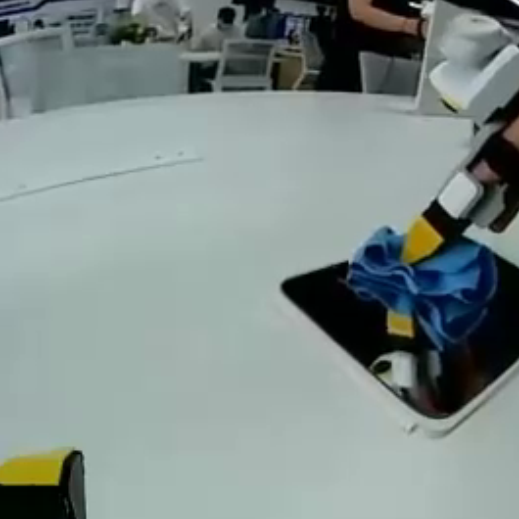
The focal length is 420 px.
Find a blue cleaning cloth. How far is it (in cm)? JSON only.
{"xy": [447, 288], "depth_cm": 29.6}
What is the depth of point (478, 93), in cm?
24.3
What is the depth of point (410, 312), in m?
0.31
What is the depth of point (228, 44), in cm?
292.9
